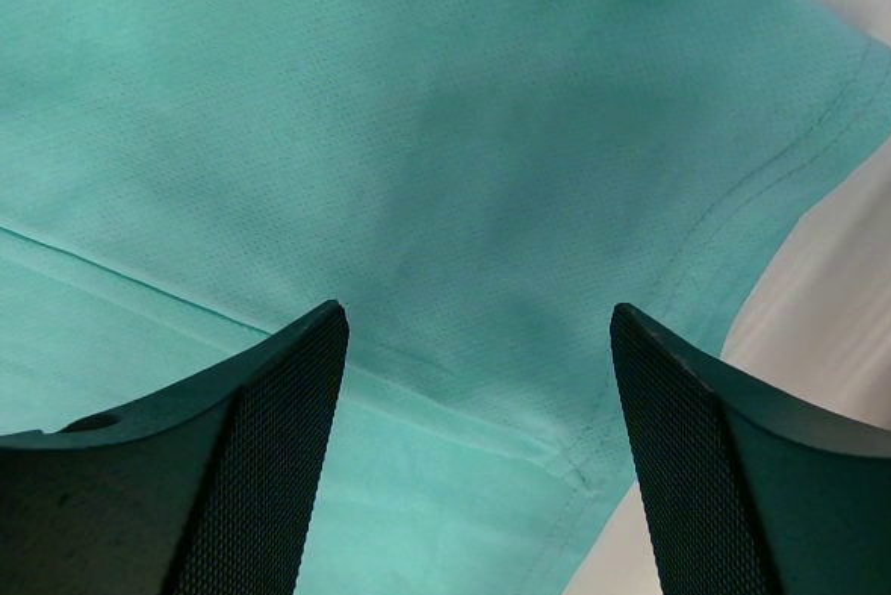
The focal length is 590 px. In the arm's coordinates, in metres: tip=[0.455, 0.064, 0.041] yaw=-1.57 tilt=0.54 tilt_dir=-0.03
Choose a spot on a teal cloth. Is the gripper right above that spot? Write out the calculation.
Teal cloth: pixel (489, 112)
Spot straight below the gripper: (475, 281)
Offset right in the image ~ 0.004 m
Offset up in the image ~ 0.047 m
Image right, in the arm's axes = (cos(yaw), sin(yaw)) = (cos(-1.57), sin(-1.57)) = (0.001, -1.000)
Image up, in the arm's axes = (-sin(yaw), cos(yaw)) = (1.000, 0.001)
Move = offset right * image right + offset up * image up = 0.004 * (0.001, -1.000) + 0.047 * (1.000, 0.001) = (0.047, -0.004) m
New position = tip + move = (0.455, 0.064) + (0.047, -0.004) = (0.502, 0.060) m
Distance to move = sqrt(0.047**2 + (-0.004)**2) = 0.047 m
Lined up (within 0.02 m)? 0.047 >= 0.02, so no
